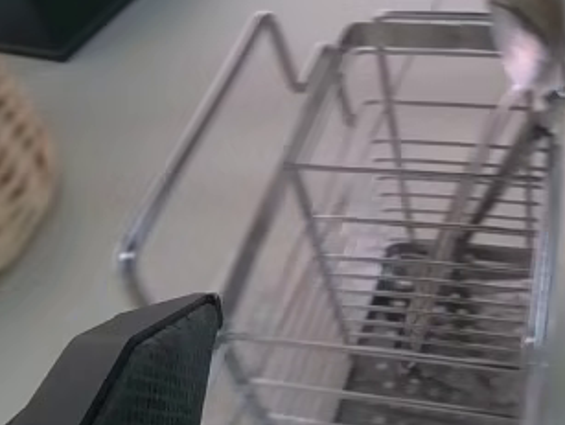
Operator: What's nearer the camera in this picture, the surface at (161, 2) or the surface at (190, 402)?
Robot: The surface at (190, 402)
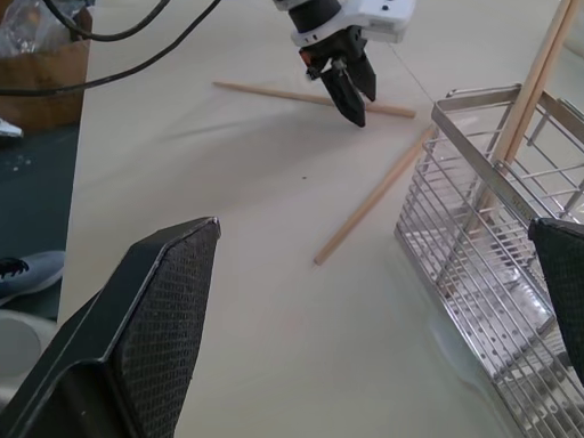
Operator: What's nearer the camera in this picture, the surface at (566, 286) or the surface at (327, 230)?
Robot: The surface at (566, 286)
